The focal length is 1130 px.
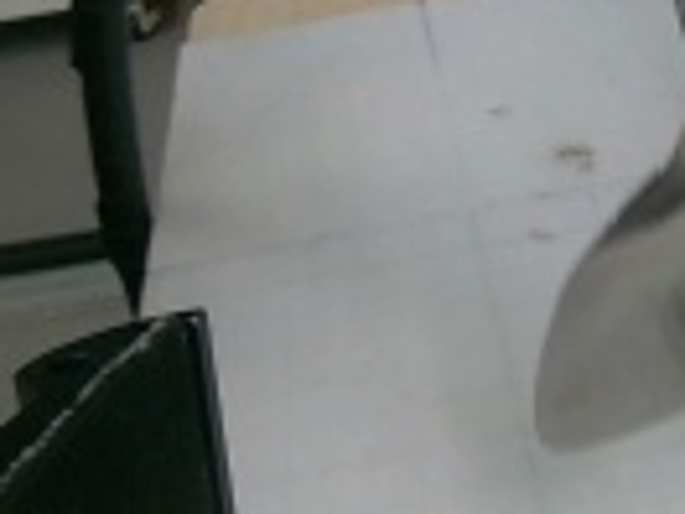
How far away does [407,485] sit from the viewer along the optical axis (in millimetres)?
336

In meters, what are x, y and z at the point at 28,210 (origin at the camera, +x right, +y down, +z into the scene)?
(-0.451, -0.068, 1.886)

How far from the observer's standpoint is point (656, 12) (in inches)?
21.86

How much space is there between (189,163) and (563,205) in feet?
0.552

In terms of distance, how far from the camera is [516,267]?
409 millimetres

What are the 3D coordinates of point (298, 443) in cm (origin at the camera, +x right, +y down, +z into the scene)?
(-1.2, 5.8, 36.0)

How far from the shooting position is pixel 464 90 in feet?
1.727

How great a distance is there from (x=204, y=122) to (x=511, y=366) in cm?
23.3

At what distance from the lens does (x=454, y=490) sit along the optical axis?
0.329 metres

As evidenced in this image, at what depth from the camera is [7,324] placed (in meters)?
1.619

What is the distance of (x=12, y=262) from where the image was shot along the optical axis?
170.8 cm

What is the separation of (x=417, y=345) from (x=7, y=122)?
187.2cm

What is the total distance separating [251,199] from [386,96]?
0.299 feet

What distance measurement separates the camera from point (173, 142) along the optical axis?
0.536 metres

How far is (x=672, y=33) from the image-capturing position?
0.534m

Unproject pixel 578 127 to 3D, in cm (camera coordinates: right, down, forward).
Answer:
(10.1, -5.6, 47.9)
